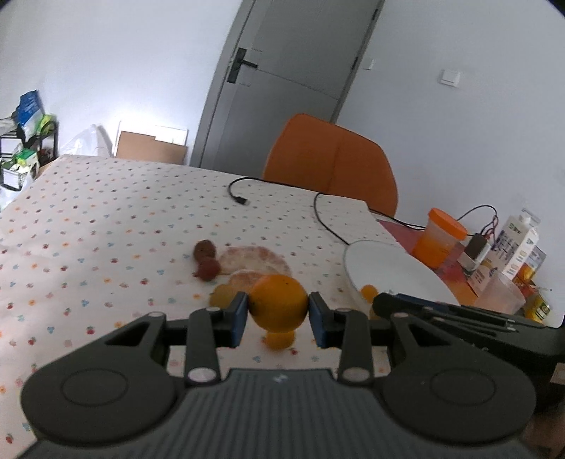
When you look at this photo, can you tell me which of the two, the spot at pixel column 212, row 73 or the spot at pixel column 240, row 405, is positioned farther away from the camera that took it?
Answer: spot at pixel column 212, row 73
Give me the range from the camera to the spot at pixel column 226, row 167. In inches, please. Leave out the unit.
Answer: 67
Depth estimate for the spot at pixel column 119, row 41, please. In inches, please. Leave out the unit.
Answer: 40
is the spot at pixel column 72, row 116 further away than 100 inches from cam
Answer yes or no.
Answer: no
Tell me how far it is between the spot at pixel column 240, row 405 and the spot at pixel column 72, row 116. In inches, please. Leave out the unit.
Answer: 75
